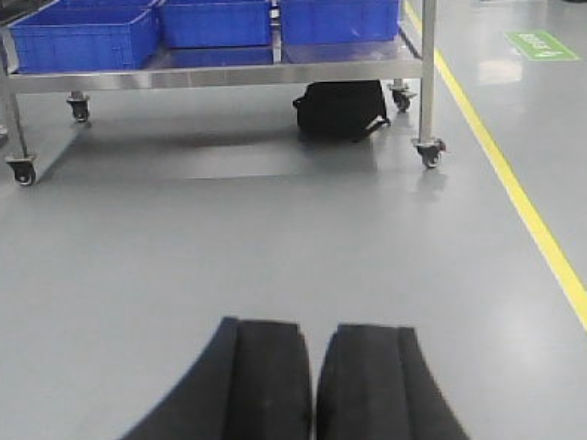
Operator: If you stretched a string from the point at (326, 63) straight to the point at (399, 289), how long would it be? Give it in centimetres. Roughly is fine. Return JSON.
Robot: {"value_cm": 90}
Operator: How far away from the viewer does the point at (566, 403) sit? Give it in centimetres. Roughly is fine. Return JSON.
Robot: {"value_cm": 146}
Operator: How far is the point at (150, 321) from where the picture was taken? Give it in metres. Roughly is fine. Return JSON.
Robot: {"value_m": 1.78}
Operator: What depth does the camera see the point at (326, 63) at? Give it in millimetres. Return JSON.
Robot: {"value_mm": 2419}
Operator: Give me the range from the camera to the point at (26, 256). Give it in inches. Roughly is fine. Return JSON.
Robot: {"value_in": 83}
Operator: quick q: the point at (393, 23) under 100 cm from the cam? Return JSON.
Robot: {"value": false}
